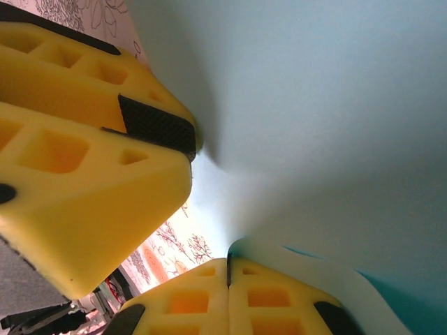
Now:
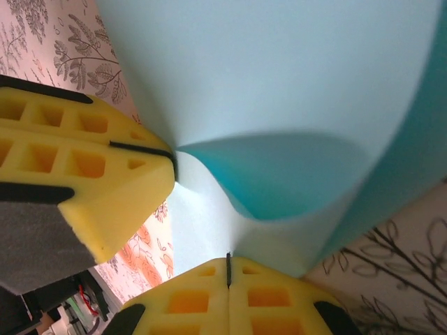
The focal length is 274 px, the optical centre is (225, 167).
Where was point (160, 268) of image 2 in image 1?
hidden
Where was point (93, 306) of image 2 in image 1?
[119, 298]
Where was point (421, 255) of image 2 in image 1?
out of view
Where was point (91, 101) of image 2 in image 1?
moved
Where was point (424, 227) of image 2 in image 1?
out of view
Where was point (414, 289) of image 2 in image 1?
out of view
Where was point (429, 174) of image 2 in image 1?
out of view
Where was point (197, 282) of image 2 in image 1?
on the gripper
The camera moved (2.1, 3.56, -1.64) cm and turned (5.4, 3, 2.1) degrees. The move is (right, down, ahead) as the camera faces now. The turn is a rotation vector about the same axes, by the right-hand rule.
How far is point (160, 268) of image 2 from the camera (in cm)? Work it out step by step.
In image 1: hidden, so can't triangulate
Depth by eye ≈ 15.8 cm
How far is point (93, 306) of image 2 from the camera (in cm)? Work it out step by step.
In image 1: (119, 298)
Lens distortion: small
With the camera's turn undone = (119, 298) rotated by (-5.4, -3, -2.1) degrees = (102, 339)
Shift in y = 339 - 306 = 33 px
Pixels from centre = 339 - 167 = 172 px
Depth = (focal length × move down - pixels from centre × move ahead) / shift = (274 × 3.56 - 172 × (-1.64)) / 33 = (975.44 - (-282.08)) / 33 = 1257.52 / 33 = 38.1 cm
